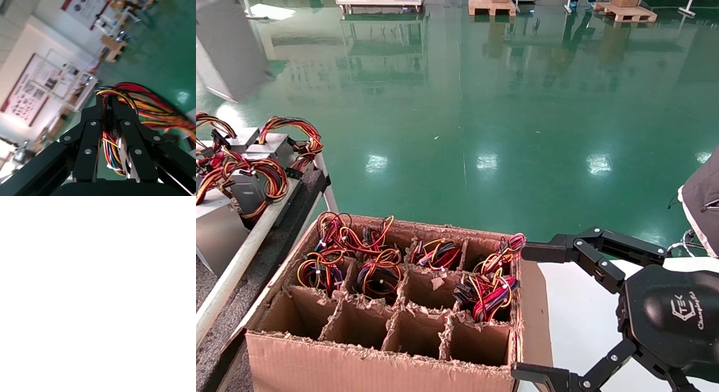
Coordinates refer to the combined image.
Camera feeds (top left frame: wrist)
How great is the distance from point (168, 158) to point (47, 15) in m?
7.774

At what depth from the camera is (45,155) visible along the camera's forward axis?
0.093m

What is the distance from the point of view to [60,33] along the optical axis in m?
7.107

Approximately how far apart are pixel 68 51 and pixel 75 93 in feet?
5.738

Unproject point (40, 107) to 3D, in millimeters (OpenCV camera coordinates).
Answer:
(-2450, 408, 7504)

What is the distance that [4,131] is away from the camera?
24.205 feet

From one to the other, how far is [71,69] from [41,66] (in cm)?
118.0

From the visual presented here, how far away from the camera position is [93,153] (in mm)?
93

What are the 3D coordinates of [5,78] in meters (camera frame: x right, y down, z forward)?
(-3.686, -0.785, 6.994)

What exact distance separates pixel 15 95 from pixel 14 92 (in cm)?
13.5

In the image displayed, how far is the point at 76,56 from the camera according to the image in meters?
7.400

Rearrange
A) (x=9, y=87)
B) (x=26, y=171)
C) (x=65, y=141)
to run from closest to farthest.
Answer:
(x=26, y=171), (x=65, y=141), (x=9, y=87)

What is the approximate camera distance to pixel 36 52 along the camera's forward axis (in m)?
7.036

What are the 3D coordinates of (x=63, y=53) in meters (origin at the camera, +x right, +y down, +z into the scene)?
(-1.396, -1.828, 7.272)

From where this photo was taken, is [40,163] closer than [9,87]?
Yes

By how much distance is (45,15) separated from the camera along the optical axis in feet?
22.518

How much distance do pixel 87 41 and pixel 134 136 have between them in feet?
25.116

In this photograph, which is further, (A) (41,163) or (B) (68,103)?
(B) (68,103)

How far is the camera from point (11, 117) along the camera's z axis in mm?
7344

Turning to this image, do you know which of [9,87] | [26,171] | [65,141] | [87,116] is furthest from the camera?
[9,87]

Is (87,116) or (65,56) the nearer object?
(87,116)

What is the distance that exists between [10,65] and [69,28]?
2733 mm

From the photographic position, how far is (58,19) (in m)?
6.991
